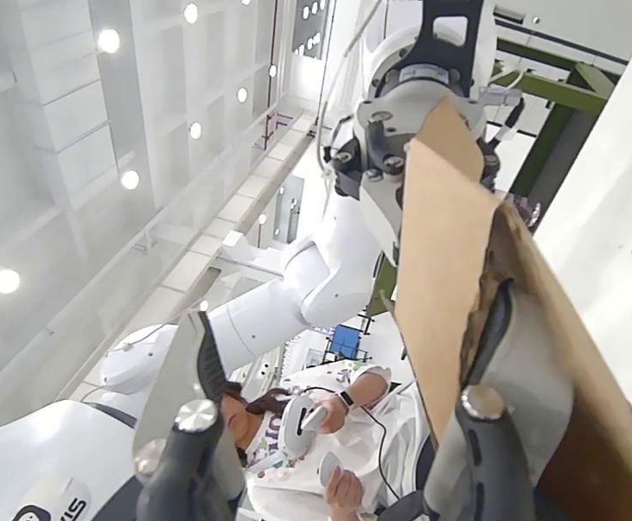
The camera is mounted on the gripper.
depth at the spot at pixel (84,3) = 4.42 m.
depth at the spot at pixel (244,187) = 6.90 m.
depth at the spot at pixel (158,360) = 0.56 m.
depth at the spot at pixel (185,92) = 5.56 m.
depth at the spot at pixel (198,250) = 6.22 m.
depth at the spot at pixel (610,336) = 0.34 m.
